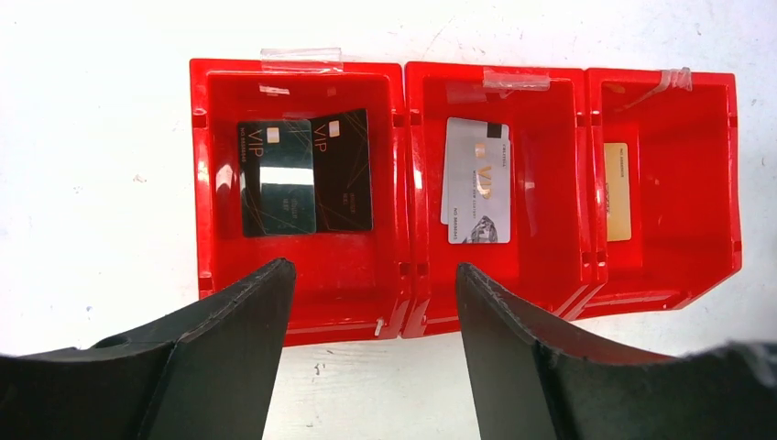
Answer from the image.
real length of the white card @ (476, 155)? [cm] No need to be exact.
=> Around 9 cm long.
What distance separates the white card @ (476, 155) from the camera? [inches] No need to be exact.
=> Somewhere near 13 in.
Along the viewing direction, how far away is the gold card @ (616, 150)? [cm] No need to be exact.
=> Its depth is about 35 cm.
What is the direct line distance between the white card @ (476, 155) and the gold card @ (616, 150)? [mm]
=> Roughly 131 mm in a straight line.
